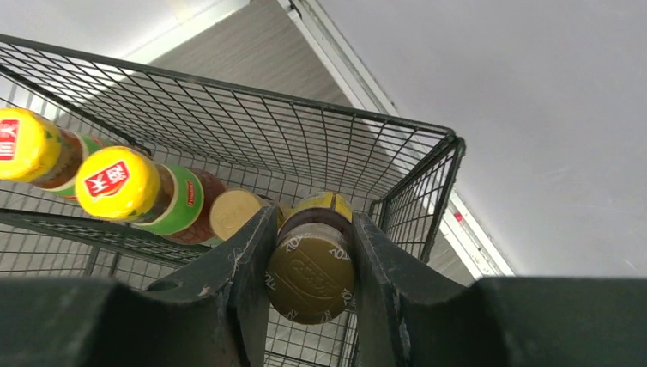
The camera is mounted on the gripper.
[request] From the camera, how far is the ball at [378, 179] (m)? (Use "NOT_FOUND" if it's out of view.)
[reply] NOT_FOUND
[request] What is the depth value of point [320, 69] (m)?
[reply] approximately 0.412 m
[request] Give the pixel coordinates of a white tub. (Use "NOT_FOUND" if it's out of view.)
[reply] NOT_FOUND
[request] Depth to point [348, 239], please. Use m.
[reply] approximately 0.124 m
[request] From the viewpoint of this shot, is the jar at [309, 276] under 0.05 m away? True or false? (Use "NOT_FOUND" if it's out of view.)
[reply] false
